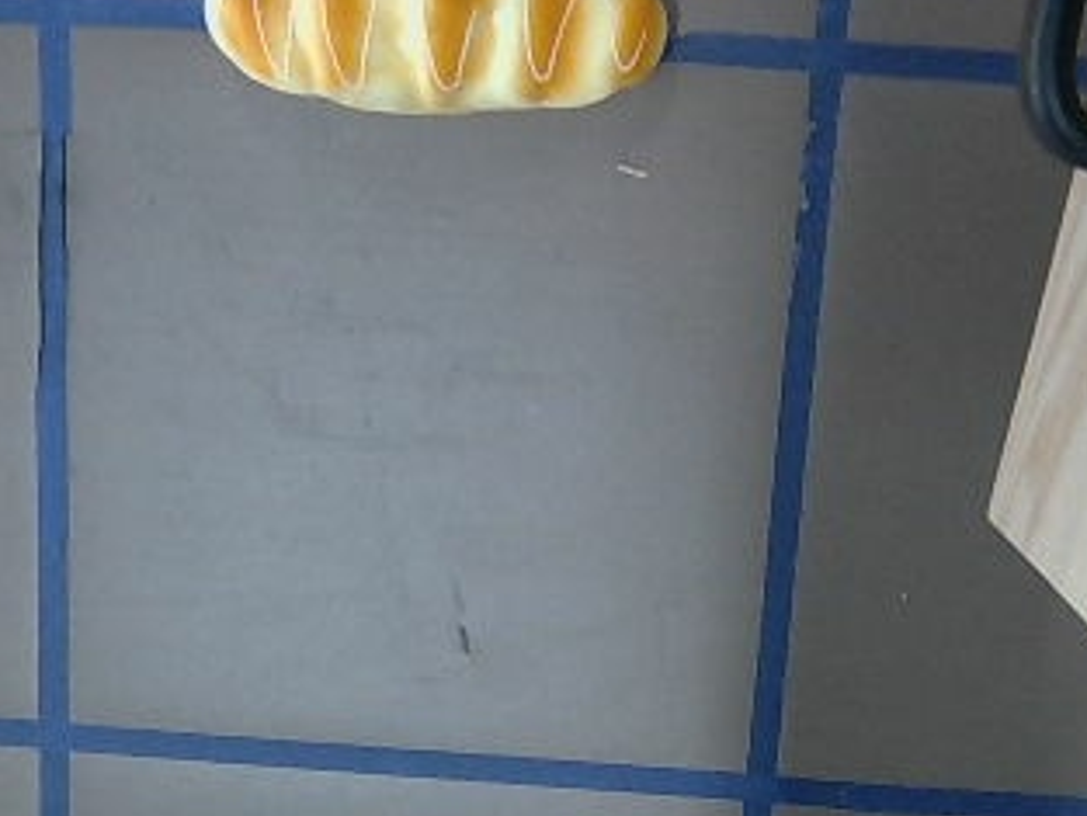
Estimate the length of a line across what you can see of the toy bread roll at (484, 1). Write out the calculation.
Physical span: about 12.9 cm
Endpoints: (206, 1), (665, 1)
Span in pixels = 665 - 206 = 459 px
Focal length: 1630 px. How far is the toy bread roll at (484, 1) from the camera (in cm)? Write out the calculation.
Distance = focal length * physical span / span in pixels = 1630 * 12.9 / 459 = 45.8 cm
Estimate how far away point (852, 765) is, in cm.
52.0
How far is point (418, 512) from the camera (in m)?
0.508
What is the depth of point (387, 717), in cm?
52.3
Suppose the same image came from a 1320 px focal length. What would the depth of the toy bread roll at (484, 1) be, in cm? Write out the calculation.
Distance = focal length * physical span / span in pixels = 1320 * 12.9 / 459 = 37.1 cm
